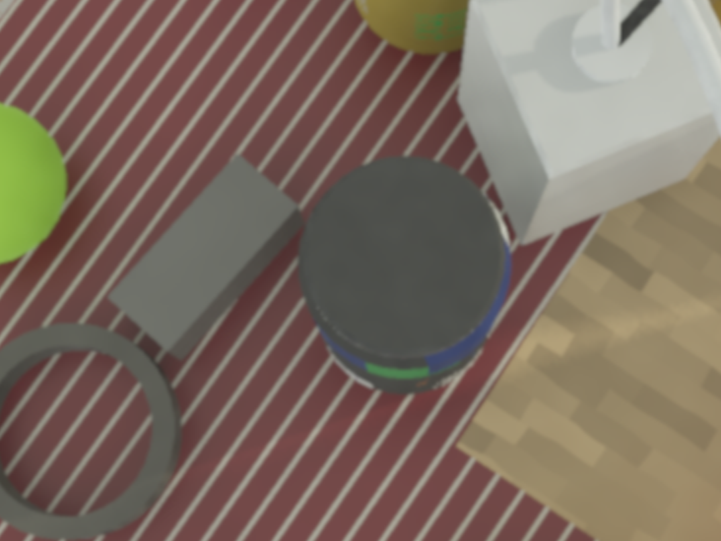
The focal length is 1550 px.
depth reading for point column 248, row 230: 27.0 in
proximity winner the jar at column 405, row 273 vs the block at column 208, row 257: the jar
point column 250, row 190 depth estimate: 27.1 in
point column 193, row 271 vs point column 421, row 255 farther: point column 193, row 271
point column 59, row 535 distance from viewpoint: 27.0 in
